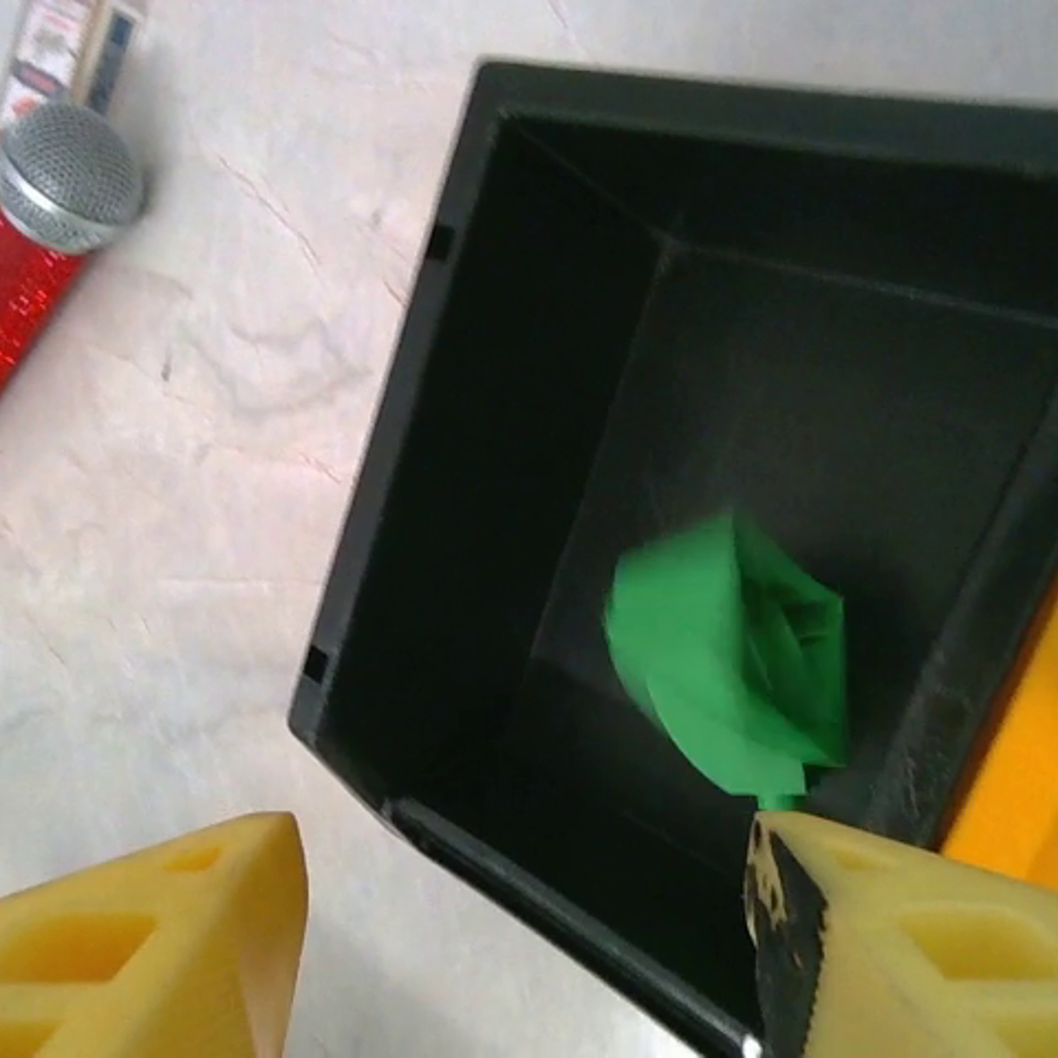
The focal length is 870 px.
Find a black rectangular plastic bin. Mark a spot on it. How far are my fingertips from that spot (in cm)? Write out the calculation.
Where the fingertips would meet: pixel (523, 858), depth ≈ 9.3 cm
Black rectangular plastic bin: pixel (869, 325), depth ≈ 19.5 cm
Ahead = object depth - fingertip depth = 19.5 - 9.3 = 10.2 cm
Right of the fingertips ≈ 8.0 cm
Down from the fingertips ≈ -8.2 cm
Total distance = √(ahead² + right² + down²) = √(10.2² + 8.0² + (-8.2)²) = 15.3 cm
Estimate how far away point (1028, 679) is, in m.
0.11
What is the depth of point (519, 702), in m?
0.24
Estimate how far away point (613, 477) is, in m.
0.23
